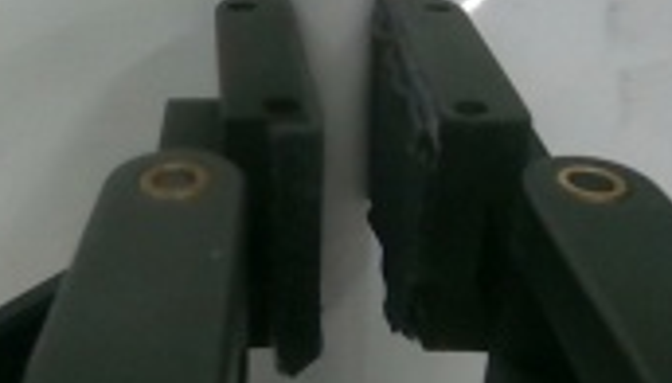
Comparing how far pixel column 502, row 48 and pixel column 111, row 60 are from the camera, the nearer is pixel column 111, row 60.
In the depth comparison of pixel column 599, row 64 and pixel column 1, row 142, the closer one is pixel column 1, row 142.
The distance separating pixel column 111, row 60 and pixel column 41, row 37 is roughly 0.9 centimetres.
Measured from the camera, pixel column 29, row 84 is 10.3 centimetres away.
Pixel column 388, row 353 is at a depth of 12.2 centimetres.
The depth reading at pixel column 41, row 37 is 10.3 centimetres.
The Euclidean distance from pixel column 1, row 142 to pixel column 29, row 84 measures 0.8 centimetres.
